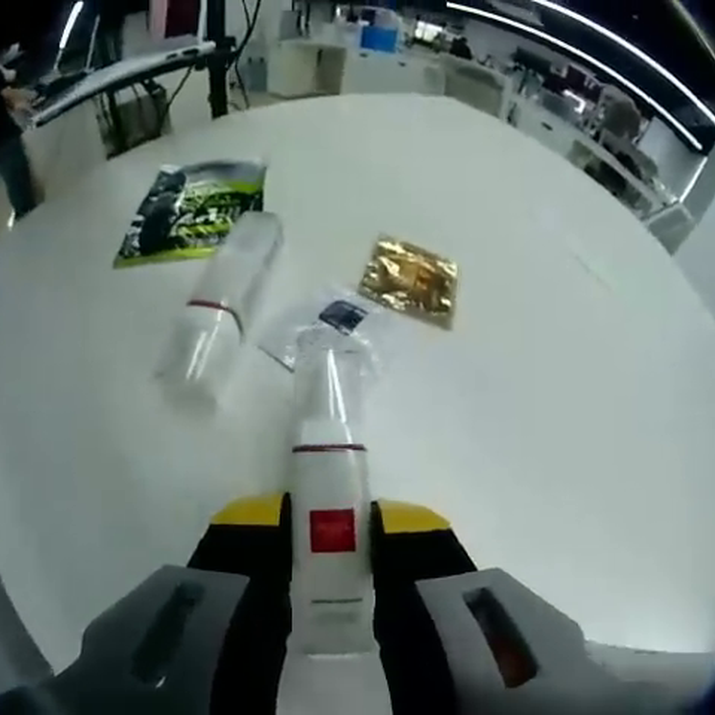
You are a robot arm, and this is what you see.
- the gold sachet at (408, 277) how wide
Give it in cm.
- Looks like 6.5cm.
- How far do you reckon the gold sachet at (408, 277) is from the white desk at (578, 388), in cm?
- approx 15.1cm
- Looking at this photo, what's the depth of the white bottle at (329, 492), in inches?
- I'd estimate 4.0in.
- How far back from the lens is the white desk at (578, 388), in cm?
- About 17.9cm.
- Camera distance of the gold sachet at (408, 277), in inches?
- The gold sachet at (408, 277) sits about 8.1in away.
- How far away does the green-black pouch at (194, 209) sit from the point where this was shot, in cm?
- The depth is 22.5cm.
